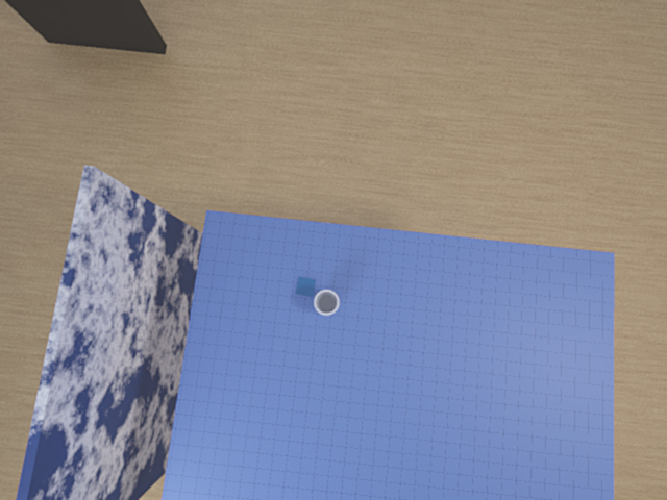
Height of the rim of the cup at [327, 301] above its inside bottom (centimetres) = 5.6
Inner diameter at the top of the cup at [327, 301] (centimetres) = 5.4
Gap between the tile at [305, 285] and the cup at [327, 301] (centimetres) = 1.3
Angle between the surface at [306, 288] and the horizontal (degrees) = 0
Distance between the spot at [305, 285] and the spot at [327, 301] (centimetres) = 7.1
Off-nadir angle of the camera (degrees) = 9
